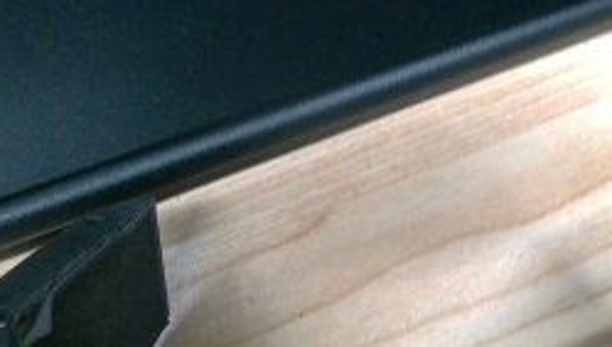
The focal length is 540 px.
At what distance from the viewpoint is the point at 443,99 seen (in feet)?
0.483

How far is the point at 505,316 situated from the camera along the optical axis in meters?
0.121

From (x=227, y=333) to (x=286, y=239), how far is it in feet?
0.086

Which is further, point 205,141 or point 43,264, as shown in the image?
point 205,141

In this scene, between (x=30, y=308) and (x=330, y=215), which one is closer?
(x=30, y=308)

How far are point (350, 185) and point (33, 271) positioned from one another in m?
0.081

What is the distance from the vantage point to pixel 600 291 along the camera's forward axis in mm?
122

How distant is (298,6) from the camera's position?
16.0 centimetres

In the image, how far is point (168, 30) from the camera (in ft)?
0.530

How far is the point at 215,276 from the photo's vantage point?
13.1cm

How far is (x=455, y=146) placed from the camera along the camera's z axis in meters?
0.140

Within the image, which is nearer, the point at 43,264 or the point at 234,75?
the point at 43,264

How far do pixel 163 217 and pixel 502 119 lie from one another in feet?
0.307

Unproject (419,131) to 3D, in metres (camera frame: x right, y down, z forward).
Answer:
(0.031, -0.011, 0.143)

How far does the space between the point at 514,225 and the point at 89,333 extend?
9.9cm

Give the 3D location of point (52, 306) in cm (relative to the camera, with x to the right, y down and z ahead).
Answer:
(-3.1, 1.7, 6.9)

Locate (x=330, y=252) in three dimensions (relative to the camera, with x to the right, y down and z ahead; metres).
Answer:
(0.006, 0.019, 0.131)

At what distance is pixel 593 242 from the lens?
12.7cm

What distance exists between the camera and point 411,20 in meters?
0.154

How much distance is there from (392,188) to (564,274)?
0.047 meters

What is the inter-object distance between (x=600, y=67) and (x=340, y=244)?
0.300 feet
